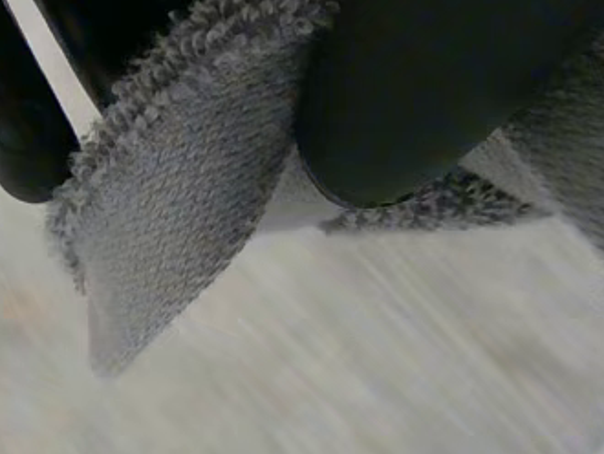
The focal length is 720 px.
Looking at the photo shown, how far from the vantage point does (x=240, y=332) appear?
580mm

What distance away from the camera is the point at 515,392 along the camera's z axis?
0.616 metres

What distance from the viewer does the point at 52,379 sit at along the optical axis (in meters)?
0.546

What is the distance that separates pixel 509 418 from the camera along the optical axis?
611mm

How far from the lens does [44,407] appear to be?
542 millimetres

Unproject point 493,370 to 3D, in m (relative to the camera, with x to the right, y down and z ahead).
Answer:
(0.156, 0.117, 0.616)

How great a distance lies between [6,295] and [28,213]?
0.067 meters

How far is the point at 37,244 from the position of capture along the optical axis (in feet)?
1.843

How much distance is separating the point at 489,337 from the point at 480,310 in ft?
0.077

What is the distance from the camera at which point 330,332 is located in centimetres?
59.4

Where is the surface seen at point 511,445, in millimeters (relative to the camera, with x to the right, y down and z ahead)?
(167, 175, 607)

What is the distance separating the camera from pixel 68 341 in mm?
554

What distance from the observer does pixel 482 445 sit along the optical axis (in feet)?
1.976

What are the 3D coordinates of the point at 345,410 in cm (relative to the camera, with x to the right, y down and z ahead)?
(3.3, 14.5, 58.5)
